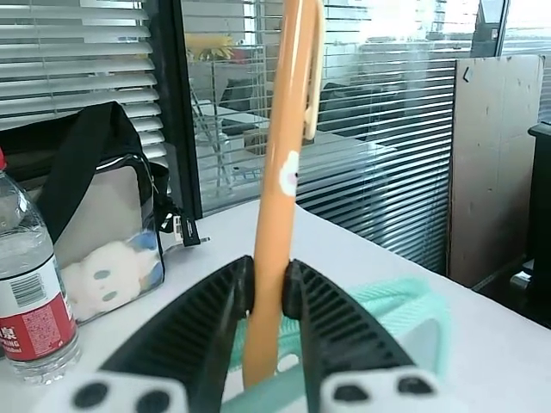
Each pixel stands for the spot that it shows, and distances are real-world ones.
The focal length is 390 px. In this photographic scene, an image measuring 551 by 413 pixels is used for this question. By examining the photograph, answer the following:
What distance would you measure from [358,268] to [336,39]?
534 millimetres

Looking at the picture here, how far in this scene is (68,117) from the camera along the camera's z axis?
44.5cm

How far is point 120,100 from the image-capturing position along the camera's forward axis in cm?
59.3

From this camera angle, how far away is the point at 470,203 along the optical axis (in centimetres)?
113.3

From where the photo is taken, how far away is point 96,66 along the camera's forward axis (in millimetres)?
563

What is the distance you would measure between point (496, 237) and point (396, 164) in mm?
488

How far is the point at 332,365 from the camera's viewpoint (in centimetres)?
8.7

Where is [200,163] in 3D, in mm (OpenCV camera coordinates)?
(-160, -83, 738)

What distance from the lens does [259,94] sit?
2.531ft

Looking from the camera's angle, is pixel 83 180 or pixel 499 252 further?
pixel 499 252

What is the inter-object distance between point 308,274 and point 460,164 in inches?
41.49

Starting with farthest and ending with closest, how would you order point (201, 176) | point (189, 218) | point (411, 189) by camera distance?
point (411, 189) > point (201, 176) > point (189, 218)

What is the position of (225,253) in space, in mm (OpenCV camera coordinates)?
(-86, 69, 574)

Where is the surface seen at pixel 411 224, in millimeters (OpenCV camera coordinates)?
(384, 55, 1177)

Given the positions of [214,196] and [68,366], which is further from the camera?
[214,196]

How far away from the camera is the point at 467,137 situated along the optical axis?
1.04m

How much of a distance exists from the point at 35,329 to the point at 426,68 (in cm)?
100.0

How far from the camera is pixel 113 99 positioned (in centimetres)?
58.7

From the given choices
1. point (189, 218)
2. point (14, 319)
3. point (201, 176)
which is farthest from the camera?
point (201, 176)

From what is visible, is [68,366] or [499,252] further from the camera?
[499,252]

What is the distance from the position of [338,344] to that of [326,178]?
0.85m

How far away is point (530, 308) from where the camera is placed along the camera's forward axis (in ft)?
2.17

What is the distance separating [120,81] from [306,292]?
1.889 ft
